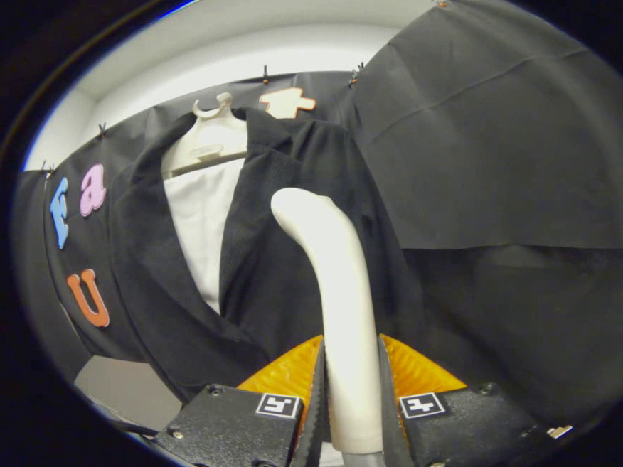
Input: What's the distance from my viewpoint to the spot at pixel [307, 314] (inches)? Digits only.
Output: 9.6
Input: Which is closer: the dark ribbed jacket at [279, 269], the spot at pixel [405, 409]?
Output: spot at pixel [405, 409]
Input: In this photo, does the spot at pixel [283, 326] lie less than 22 in from the point the shot was taken from?
Output: yes
Input: Depth of the spot at pixel [508, 268] from the viewer (inches)? Digits only.
Output: 12.3
Input: depth of the spot at pixel [338, 304]
Give it in inches. Digits only.
Output: 4.7
Input: Please report the distance between the lens and the spot at pixel [264, 208]. Give it in inches. Digits only.
Output: 9.4
